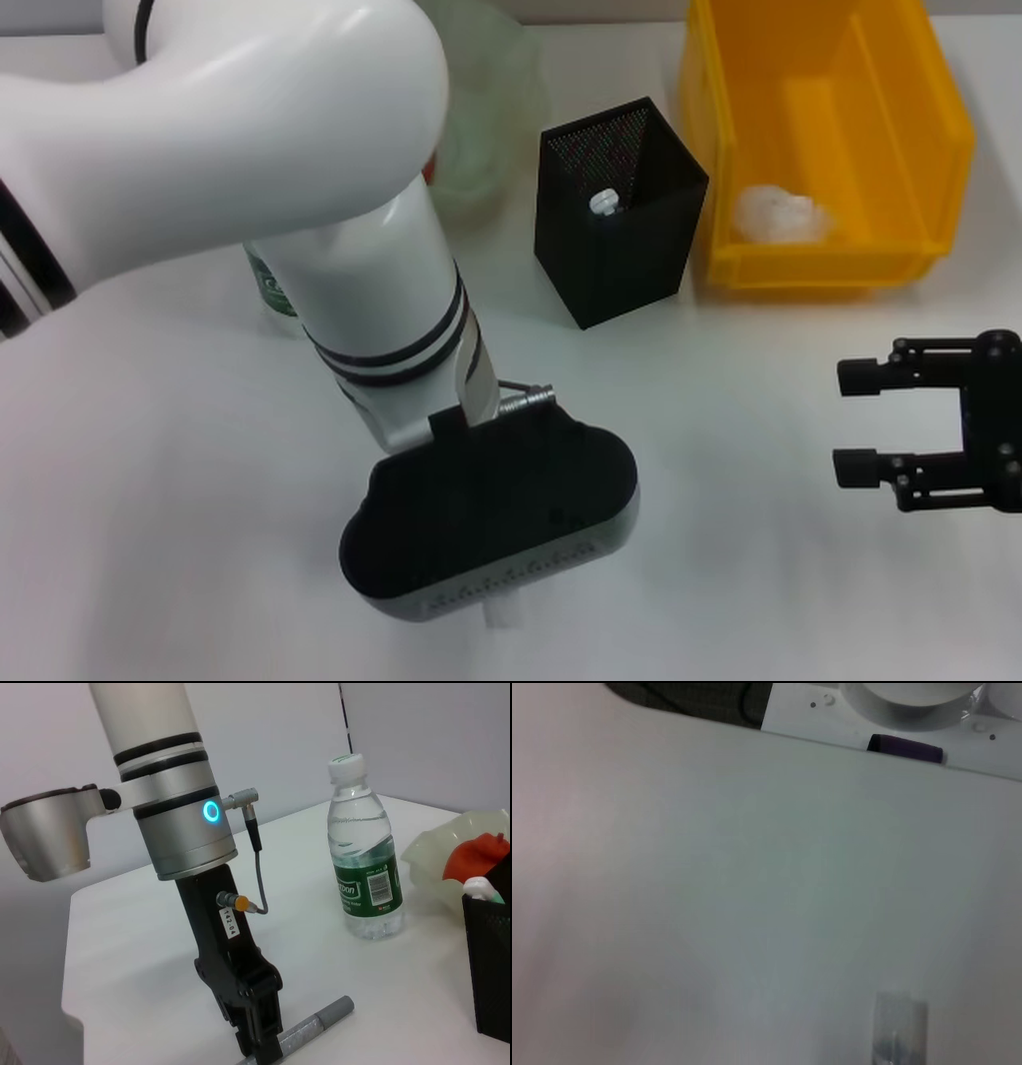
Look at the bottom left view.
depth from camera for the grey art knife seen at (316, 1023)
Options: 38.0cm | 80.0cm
38.0cm
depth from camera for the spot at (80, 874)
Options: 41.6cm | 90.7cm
90.7cm
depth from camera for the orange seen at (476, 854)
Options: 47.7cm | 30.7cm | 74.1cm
47.7cm
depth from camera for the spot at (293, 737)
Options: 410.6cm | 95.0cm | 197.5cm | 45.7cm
95.0cm
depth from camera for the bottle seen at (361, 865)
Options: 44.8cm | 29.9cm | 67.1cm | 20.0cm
44.8cm
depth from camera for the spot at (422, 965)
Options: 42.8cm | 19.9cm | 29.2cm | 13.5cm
42.8cm
